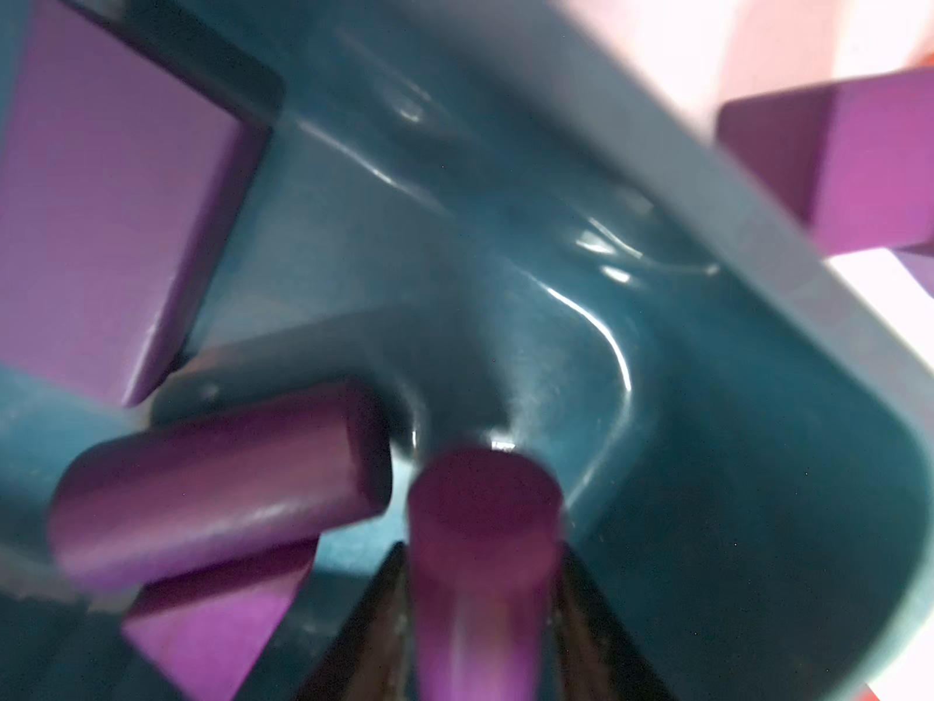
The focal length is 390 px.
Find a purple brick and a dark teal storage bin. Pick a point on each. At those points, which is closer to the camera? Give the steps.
Purple brick: pixel (851, 147), depth ≈ 6.9 cm
Dark teal storage bin: pixel (494, 244), depth ≈ 9.2 cm
Depths: 6.9 < 9.2
Closer to the camera: purple brick
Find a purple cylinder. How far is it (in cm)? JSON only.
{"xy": [182, 498], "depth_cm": 7.6}
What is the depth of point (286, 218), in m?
0.085
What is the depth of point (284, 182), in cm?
8.2
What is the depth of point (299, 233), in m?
0.087
